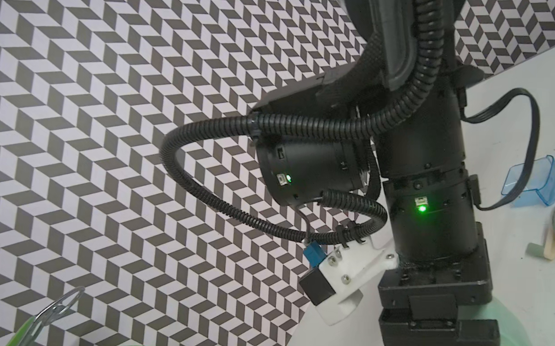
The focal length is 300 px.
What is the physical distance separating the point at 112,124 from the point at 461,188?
0.524 m

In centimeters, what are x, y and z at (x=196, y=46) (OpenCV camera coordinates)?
(-13.2, -20.5, 61.2)

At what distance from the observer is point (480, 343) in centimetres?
13.5

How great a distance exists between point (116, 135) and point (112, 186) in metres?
0.075

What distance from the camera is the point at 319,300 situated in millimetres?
227

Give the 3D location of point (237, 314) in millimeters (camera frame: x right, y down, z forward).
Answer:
(-68, 247, 563)

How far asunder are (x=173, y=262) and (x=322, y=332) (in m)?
0.274

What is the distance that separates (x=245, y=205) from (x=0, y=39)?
1.233 feet

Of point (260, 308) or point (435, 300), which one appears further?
point (260, 308)

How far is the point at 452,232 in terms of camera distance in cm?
15.8

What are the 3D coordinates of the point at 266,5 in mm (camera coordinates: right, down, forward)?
(-11, -319, 682)

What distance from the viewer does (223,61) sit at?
24.72 inches

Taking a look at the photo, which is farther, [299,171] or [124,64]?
[124,64]

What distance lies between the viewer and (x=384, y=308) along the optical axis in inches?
6.68

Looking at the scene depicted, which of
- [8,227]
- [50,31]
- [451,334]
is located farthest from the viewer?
[50,31]

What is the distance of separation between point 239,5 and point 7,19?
0.333 m

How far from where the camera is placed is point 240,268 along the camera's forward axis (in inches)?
22.76

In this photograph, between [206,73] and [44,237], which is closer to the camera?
[44,237]

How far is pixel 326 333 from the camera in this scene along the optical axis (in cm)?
48.7

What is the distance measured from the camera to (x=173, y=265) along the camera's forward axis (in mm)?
542

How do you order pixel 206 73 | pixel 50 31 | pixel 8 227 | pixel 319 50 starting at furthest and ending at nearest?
pixel 319 50
pixel 206 73
pixel 50 31
pixel 8 227

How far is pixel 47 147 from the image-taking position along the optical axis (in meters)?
0.511

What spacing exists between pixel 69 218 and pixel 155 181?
0.116 m
